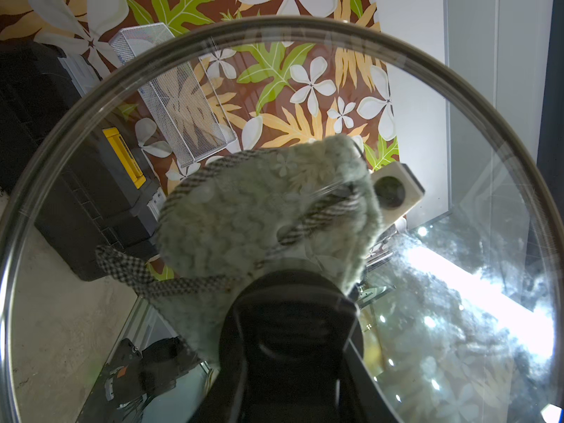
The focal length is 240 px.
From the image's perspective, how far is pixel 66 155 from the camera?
5.05 inches

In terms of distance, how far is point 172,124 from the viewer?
527 mm

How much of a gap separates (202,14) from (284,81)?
0.25 metres

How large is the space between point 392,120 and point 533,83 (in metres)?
1.22

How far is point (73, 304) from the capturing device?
498mm

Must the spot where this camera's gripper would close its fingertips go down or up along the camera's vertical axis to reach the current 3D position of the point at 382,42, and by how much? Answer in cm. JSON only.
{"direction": "up", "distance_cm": 13.2}

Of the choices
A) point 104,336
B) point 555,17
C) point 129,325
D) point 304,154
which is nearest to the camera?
point 304,154

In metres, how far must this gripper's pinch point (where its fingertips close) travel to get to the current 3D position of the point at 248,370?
0.03

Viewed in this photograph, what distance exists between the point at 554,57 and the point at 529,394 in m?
1.91

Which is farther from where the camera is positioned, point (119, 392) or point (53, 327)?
point (119, 392)

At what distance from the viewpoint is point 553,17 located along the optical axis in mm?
1102

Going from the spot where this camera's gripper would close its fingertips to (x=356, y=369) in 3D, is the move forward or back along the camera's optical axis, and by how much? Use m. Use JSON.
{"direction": "back", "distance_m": 0.021}

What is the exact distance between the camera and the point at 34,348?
15.72 inches

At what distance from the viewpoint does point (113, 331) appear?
0.57 m

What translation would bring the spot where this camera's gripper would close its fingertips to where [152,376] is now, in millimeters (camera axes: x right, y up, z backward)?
(-259, -253, -390)

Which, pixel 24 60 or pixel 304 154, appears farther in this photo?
pixel 24 60

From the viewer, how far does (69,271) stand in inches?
20.36

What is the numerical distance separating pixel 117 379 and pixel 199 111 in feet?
1.95

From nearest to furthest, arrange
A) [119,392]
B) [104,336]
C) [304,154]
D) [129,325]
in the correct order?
[304,154]
[119,392]
[104,336]
[129,325]

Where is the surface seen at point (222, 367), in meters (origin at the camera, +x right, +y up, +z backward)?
(-0.019, -0.046, -0.077)

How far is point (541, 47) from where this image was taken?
1158mm

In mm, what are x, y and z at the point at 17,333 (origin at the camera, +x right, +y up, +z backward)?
(-399, -173, -386)

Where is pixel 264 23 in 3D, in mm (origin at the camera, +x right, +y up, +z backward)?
(-9, 92, -123)

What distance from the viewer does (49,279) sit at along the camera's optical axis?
46.9 centimetres

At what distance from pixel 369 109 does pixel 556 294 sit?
732mm

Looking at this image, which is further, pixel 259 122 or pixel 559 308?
pixel 259 122

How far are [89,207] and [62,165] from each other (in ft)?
1.41
